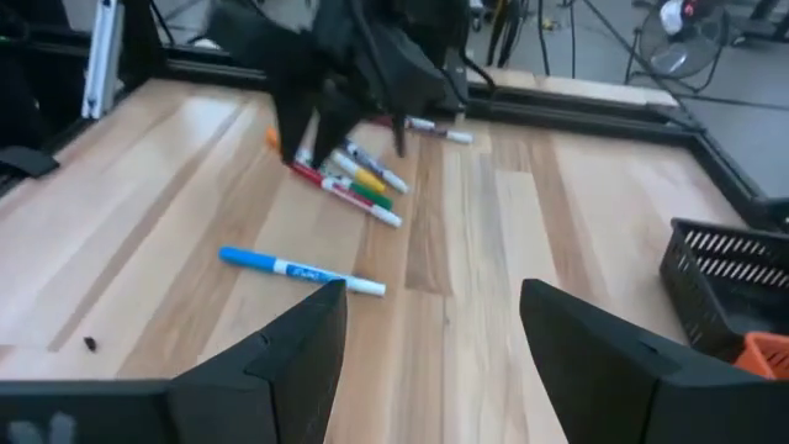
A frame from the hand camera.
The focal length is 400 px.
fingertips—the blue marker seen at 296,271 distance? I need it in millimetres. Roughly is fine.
223 mm
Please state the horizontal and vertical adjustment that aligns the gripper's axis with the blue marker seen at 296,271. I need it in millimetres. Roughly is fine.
89 mm to the left and 90 mm down
